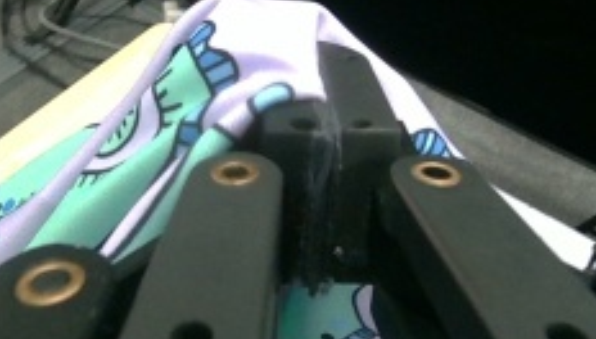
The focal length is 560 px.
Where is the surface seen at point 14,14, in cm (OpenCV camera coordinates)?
(-82.5, -45.2, 155.3)

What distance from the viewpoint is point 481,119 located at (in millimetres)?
1563

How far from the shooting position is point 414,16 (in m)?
1.461

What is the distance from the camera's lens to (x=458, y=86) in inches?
59.95

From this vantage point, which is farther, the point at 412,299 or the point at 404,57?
the point at 404,57

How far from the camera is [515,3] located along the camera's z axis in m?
1.331

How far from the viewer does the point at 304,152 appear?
0.291 ft

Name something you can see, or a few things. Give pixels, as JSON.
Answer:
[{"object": "cloth", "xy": [160, 157]}]

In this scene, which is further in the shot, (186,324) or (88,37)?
(88,37)

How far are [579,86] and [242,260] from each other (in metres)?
1.496

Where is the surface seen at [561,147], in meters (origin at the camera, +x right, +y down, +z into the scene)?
(0.690, -0.059, 1.500)

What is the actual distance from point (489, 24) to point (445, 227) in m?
1.440

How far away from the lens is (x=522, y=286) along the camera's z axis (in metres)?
0.063

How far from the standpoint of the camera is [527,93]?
1.447 meters

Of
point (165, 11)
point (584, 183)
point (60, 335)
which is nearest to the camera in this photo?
point (60, 335)

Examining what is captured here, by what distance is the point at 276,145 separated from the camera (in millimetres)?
88

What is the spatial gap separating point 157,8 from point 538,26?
1113mm

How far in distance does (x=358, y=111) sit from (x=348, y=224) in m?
0.019
